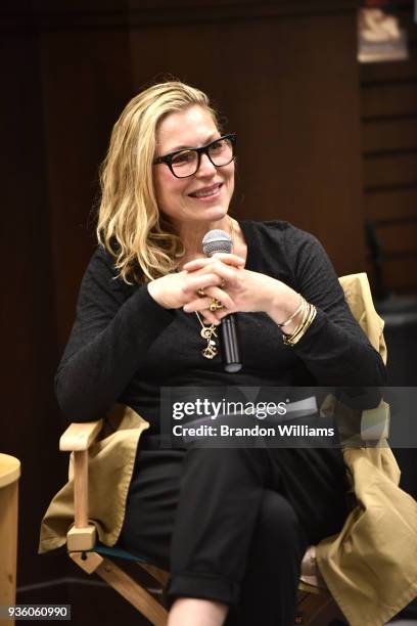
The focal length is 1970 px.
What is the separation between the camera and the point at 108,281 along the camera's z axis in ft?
16.3

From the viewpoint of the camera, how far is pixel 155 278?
498cm

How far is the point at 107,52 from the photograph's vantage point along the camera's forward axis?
6258 millimetres

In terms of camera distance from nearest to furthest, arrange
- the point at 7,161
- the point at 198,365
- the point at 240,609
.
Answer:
the point at 240,609 < the point at 198,365 < the point at 7,161

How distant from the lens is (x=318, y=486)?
4.59m

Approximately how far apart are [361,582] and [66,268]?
2355 mm

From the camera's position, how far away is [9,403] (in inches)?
252

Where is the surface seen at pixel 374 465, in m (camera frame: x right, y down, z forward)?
(0.40, 0.36, 4.71)

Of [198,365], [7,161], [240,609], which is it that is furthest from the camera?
[7,161]

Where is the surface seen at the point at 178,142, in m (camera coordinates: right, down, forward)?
(-0.07, -0.42, 4.89)

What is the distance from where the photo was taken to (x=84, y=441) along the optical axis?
4453mm

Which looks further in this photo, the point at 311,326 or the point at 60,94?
the point at 60,94

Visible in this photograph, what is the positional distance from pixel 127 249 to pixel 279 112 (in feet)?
5.90

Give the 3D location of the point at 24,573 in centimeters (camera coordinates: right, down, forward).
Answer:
(-62, 87, 660)

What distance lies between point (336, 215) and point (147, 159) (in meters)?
2.07

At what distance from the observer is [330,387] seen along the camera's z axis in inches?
186

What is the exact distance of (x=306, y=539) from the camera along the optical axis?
4383 millimetres

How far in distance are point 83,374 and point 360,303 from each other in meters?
0.89

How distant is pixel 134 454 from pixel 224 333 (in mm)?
599

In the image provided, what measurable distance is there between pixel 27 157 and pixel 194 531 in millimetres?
2517

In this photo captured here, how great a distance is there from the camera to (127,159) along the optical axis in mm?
5047

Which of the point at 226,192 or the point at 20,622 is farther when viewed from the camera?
the point at 20,622

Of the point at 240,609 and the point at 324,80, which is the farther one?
the point at 324,80
